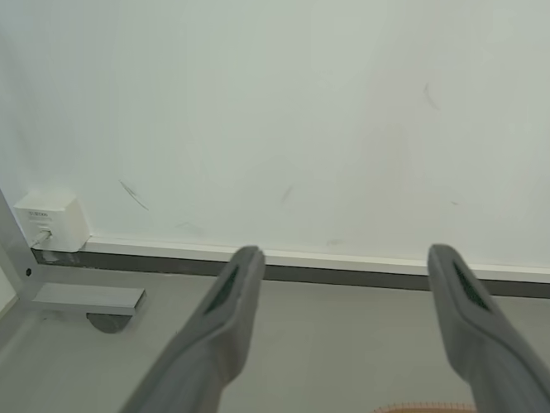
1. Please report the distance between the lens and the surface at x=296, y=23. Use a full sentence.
Relative to the camera, the surface at x=296, y=23 sits at a depth of 53.9 centimetres.
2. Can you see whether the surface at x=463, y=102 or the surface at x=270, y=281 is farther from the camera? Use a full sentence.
Comparing the surface at x=463, y=102 with the surface at x=270, y=281, the object at greater depth is the surface at x=270, y=281.
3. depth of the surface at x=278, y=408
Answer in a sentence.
The camera's distance to the surface at x=278, y=408 comes out to 56.9 centimetres.
